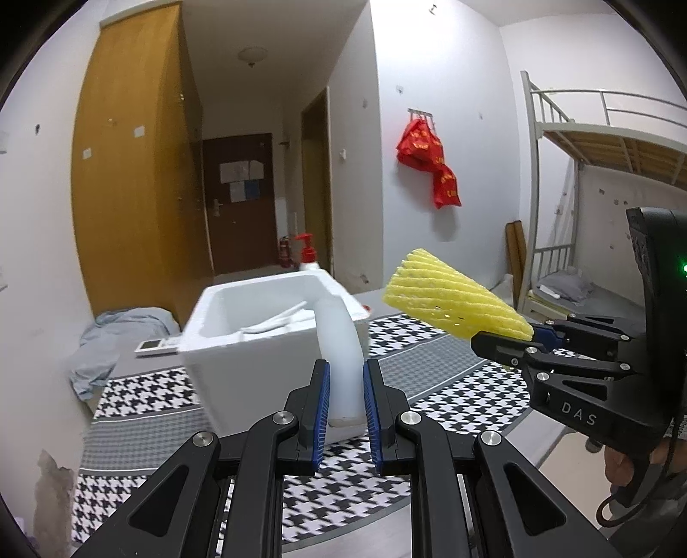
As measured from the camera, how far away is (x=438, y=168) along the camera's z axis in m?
1.415

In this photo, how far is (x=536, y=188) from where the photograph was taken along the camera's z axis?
1092 millimetres

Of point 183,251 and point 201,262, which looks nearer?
point 183,251

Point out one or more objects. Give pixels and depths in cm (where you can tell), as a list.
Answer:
- white foam tube (341, 356): 11.6 cm
- bunk bed (608, 147)
- sleeve (451, 301): 17.4 cm
- red-pump bottle (307, 253): 47.4 cm
- white foam box (228, 344): 19.7 cm
- remote control (157, 344): 45.5 cm

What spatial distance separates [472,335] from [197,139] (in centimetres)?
356.3

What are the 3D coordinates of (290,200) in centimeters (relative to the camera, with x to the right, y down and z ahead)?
(-74.0, -134.3, 336.9)

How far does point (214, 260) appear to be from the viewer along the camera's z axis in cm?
352.9

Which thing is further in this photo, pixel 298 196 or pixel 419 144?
pixel 298 196

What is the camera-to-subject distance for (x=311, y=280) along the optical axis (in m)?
0.364

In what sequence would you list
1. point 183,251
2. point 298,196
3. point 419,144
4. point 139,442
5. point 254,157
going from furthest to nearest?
point 254,157 > point 298,196 > point 183,251 > point 419,144 > point 139,442

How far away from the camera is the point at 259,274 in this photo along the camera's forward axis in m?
3.510

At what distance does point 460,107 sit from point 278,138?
277.2 cm

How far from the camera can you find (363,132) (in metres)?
1.475

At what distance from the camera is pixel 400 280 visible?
18.9cm

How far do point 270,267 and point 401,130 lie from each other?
2942 millimetres

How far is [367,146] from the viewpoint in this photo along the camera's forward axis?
4.834ft

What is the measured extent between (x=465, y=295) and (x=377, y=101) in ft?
5.233

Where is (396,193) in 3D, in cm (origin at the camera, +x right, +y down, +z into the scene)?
(30.9, -63.2, 148.0)
